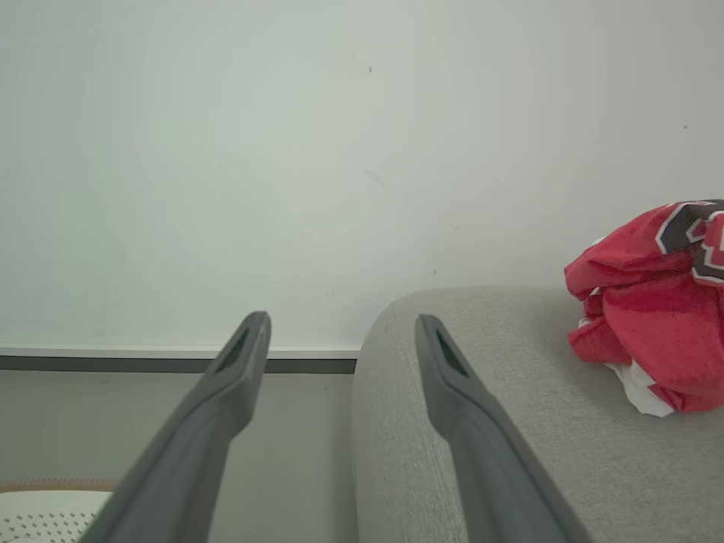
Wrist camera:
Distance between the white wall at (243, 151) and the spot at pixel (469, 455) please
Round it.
About 63 centimetres

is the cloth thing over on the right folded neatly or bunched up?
it's bunched up in a crumpled heap.

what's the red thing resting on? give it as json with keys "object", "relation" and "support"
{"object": "red cloth", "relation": "on", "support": "grey fabric-covered furniture"}

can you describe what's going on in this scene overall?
two grey gripper fingers reach in from the bottom, in front of a plain pale wall with a few small marks. a grey fabric-covered piece of furniture fills the lower right with a crumpled red, black and white cloth on it, and part of a white perforated object shows at the bottom left.

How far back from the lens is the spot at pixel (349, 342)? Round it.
About 79 centimetres

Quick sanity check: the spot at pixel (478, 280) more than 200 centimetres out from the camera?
No

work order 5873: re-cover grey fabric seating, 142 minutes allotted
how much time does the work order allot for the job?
the work order allots 142 minutes.

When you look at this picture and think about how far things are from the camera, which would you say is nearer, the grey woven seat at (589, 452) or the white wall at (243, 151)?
The grey woven seat

